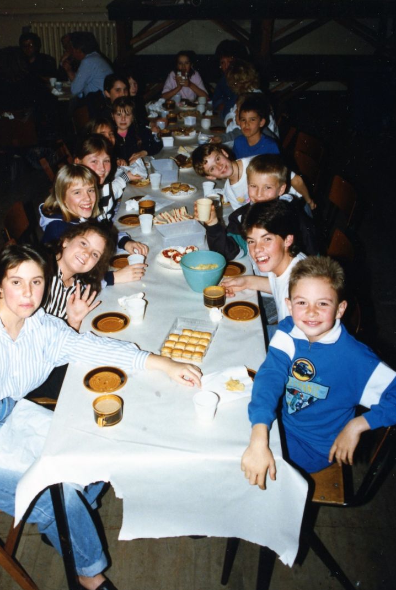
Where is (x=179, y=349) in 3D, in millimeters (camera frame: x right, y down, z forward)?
(-78, 227, 1900)

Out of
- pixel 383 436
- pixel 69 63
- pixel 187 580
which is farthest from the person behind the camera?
pixel 69 63

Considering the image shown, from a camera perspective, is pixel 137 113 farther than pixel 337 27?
No

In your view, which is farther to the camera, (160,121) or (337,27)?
(337,27)

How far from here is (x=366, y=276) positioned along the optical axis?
4285 mm

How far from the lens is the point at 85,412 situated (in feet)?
5.28

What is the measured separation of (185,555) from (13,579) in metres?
0.77

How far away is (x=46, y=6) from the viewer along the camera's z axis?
8750mm

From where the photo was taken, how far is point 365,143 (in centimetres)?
739

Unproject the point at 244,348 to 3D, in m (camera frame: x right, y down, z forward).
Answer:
(0.20, 0.23, 1.93)

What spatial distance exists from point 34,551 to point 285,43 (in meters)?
8.54

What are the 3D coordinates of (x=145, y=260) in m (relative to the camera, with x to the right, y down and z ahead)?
(-0.31, -0.20, 2.63)

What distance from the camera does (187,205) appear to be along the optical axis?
337 cm

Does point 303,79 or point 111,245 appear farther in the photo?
point 303,79

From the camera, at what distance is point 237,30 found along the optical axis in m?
8.37

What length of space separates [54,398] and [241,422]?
1.09 m

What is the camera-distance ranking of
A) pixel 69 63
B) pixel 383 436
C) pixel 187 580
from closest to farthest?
pixel 383 436 < pixel 187 580 < pixel 69 63

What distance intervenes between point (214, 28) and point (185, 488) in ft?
32.0

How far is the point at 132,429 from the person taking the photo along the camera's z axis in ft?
5.07

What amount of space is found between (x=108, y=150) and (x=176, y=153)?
125 cm

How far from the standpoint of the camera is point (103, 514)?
2299 mm

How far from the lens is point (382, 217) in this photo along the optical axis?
5324 millimetres

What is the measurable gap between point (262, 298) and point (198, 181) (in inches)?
55.8
